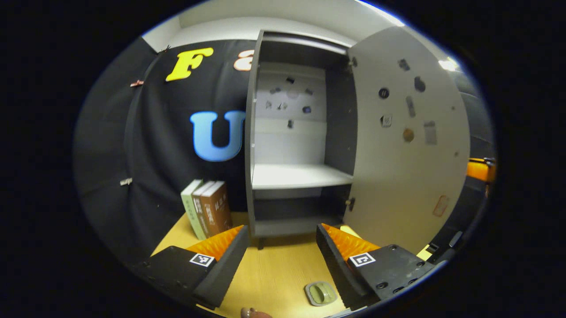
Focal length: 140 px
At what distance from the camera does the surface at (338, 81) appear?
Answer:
538 mm
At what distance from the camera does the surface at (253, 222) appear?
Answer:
396 mm
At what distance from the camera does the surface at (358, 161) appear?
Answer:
427 mm
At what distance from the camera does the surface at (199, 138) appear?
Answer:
691 mm
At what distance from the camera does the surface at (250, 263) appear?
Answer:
355 mm
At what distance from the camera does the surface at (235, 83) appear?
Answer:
700 mm
